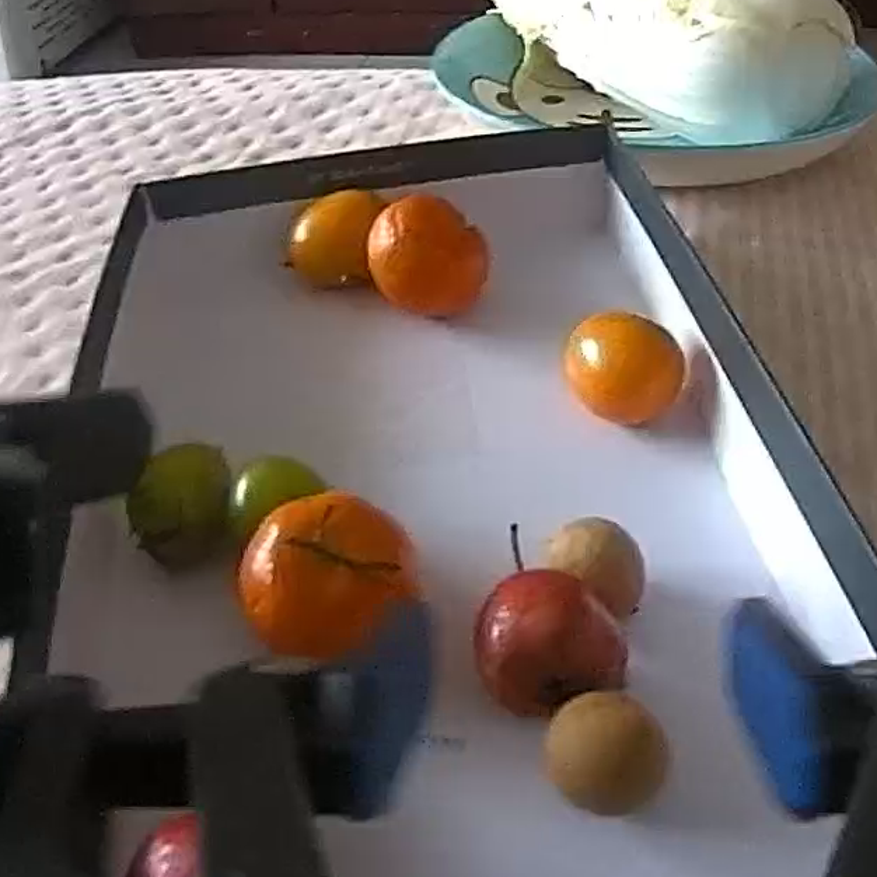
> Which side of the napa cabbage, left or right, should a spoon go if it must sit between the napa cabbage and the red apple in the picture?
Left
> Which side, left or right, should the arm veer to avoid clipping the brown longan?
Left
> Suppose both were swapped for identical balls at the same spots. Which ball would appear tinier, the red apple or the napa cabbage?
The napa cabbage
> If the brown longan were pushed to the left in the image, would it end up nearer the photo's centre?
Yes
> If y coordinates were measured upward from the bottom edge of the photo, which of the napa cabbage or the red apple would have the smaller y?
The red apple
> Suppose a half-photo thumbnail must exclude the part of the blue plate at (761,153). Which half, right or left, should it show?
Left
